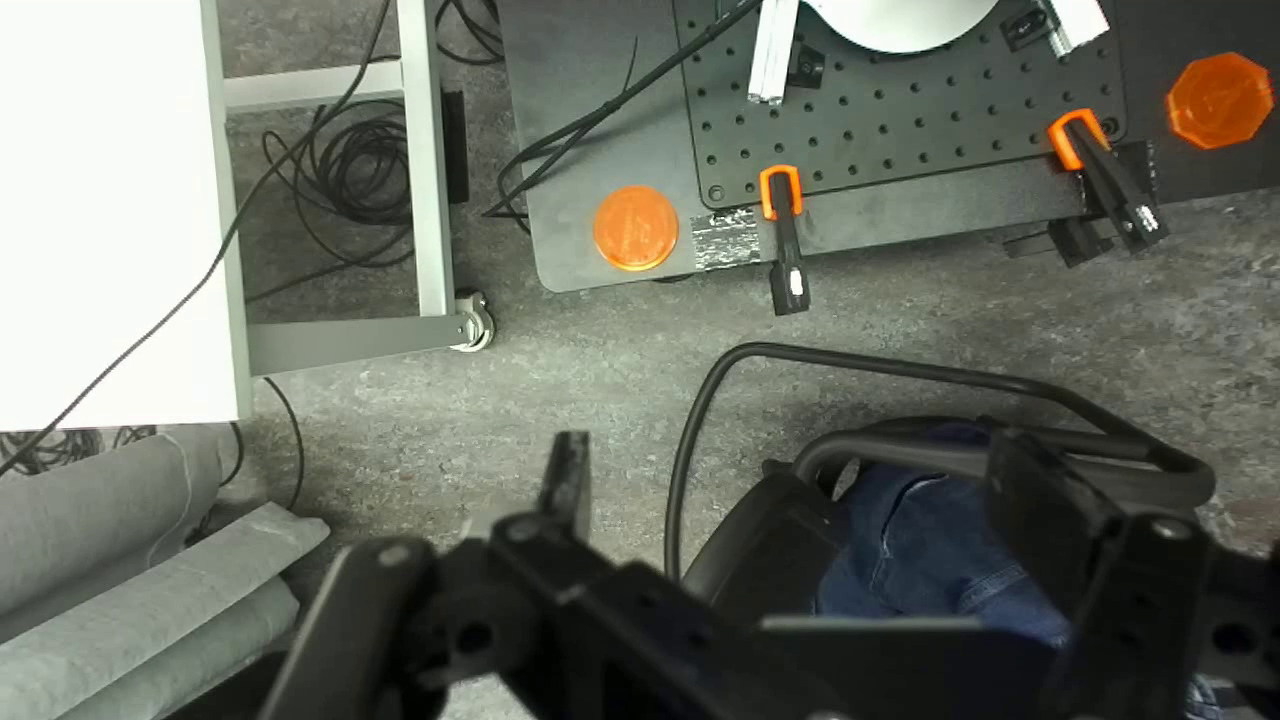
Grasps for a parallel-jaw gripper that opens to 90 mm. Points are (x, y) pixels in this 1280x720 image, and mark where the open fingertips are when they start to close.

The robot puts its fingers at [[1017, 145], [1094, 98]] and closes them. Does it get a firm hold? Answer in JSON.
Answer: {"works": false, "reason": "off_balance"}

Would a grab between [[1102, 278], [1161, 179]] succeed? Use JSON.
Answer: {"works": true}

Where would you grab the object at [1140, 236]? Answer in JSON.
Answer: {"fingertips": [[1085, 227], [1137, 165]]}

